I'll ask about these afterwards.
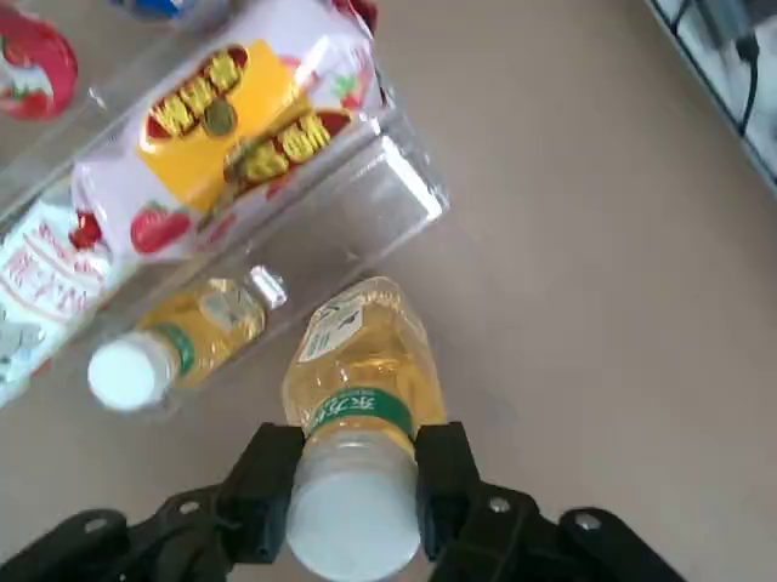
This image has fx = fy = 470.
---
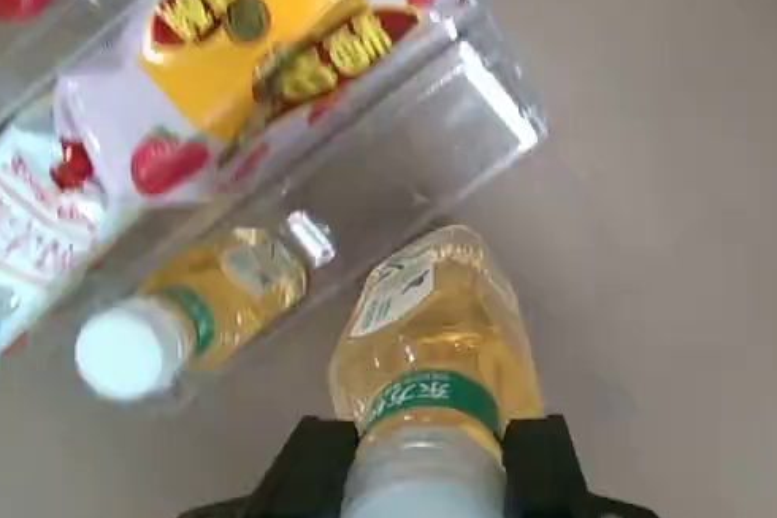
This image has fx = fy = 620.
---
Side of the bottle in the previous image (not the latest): left.
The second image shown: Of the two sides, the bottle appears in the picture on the left.
